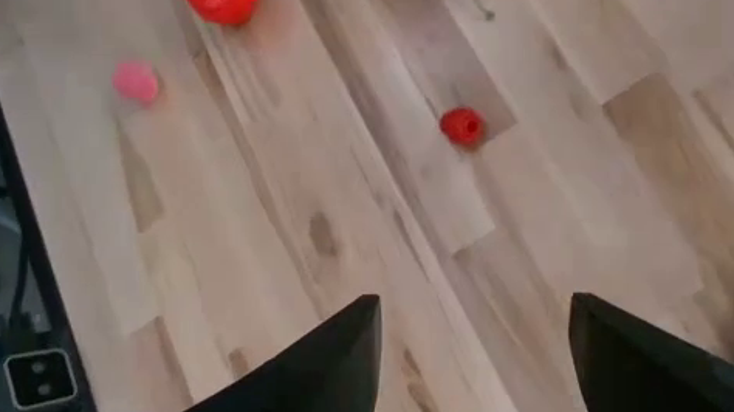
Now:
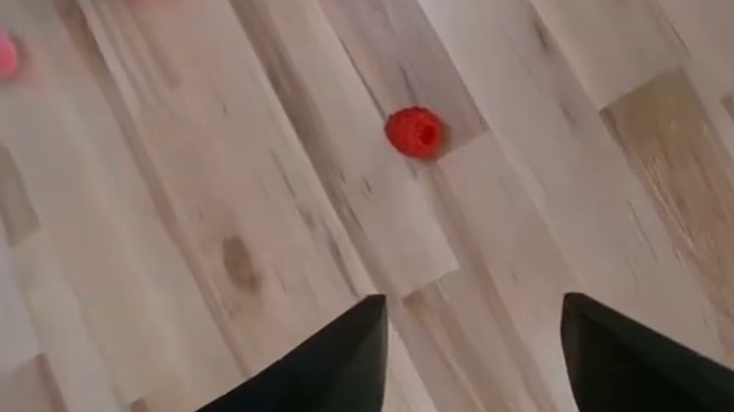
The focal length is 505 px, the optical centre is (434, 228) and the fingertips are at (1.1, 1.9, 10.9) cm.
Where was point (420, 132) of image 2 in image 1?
[465, 126]
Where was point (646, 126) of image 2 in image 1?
[636, 115]
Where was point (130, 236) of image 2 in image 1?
[237, 220]
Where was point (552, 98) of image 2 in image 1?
[564, 98]
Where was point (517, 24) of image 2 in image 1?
[536, 46]
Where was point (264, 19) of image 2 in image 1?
[347, 50]
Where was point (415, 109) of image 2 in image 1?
[461, 109]
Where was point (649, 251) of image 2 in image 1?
[642, 209]
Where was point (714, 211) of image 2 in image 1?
[690, 176]
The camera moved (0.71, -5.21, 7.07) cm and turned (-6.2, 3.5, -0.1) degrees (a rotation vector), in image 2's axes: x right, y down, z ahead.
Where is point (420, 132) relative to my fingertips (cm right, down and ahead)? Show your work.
In image 1: (465, 126)
Lens distortion: small
With the camera's turn undone = (465, 126) rotated by (6.2, -3.5, 0.1) degrees = (435, 68)
Shift in y = 68 - 132 = -64 px
Pixels from centre = 68 - 228 = -160 px
Depth = (focal length * move down - pixels from centre * move ahead) / shift = (505 * (-5.21) - (-160) * 7.07) / (-64) = (-2631.05 - (-1131.2)) / (-64) = -1499.85 / (-64) = 23.4 cm
Right of the camera = (x - centre x) * depth / focal length = (420 - 434) * 23.4 / 505 = -0.6 cm
Down from the camera = (y - centre y) * depth / focal length = (132 - 228) * 23.4 / 505 = -4.4 cm
From the fingertips = (right, down, depth) - fingertips = (-0.6, -4.4, 23.4) - (1.1, 1.9, 10.9) = (-1.7, -6.3, 12.5) cm
Between the fingers? no
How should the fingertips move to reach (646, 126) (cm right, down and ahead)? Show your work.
In image 1: (636, 115)
Lens distortion: small
With the camera's turn undone = (636, 115) rotated by (6.2, -3.5, 0.1) degrees = (607, 60)
Shift in y = 60 - 126 = -66 px
Pixels from centre = 60 - 228 = -168 px
Depth = (focal length * move down - pixels from centre * move ahead) / shift = (505 * (-5.21) - (-168) * 7.07) / (-66) = (-2631.05 - (-1187.76)) / (-66) = -1443.29 / (-66) = 21.9 cm
Right of the camera = (x - centre x) * depth / focal length = (646 - 434) * 21.9 / 505 = 9.2 cm
Down from the camera = (y - centre y) * depth / focal length = (126 - 228) * 21.9 / 505 = -4.4 cm
From the fingertips = (right, down, depth) - fingertips = (9.2, -4.4, 21.9) - (1.1, 1.9, 10.9) = (8.1, -6.3, 11.0) cm
Between the fingers? no
